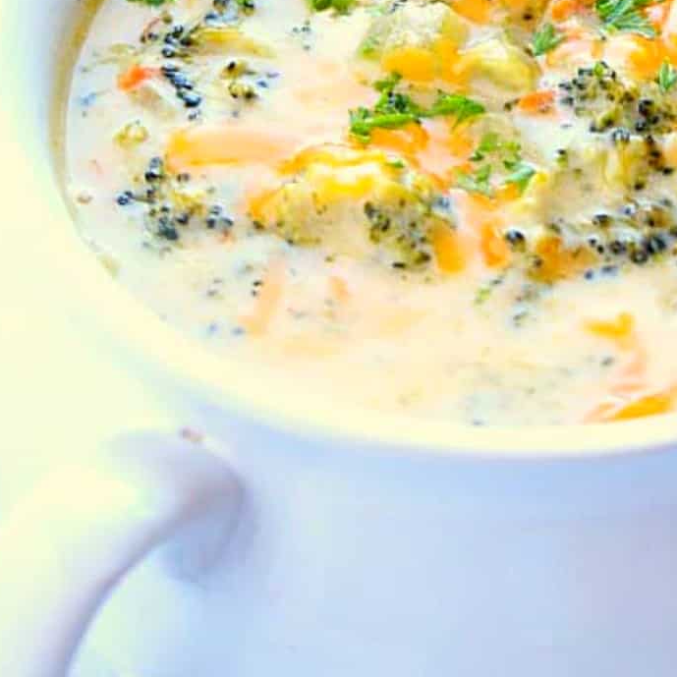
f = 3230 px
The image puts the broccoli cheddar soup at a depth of 0.37 metres.
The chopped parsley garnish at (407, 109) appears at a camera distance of 0.37 metres.
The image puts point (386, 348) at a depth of 0.34 metres.
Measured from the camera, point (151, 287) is 0.35 metres away.
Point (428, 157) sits 0.36 metres from the camera.
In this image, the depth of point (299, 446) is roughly 0.31 metres.
